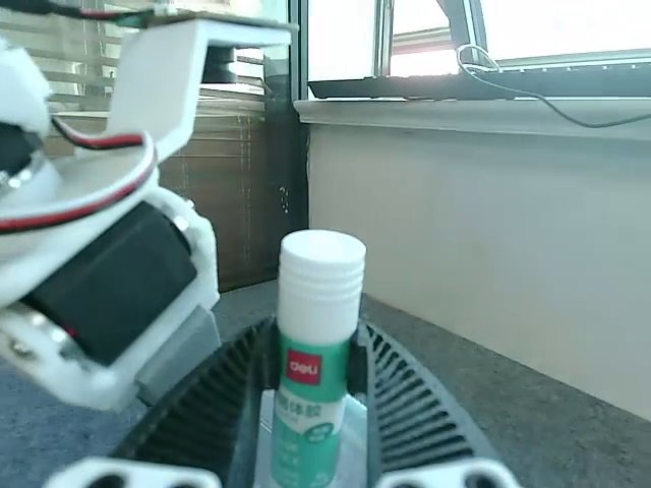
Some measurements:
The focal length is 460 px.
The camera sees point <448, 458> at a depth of 0.081 meters.
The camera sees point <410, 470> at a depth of 0.078 meters.
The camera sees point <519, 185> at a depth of 0.457 meters.
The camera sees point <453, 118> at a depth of 0.467 meters.
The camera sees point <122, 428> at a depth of 0.402 meters.
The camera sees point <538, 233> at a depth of 0.452 meters.
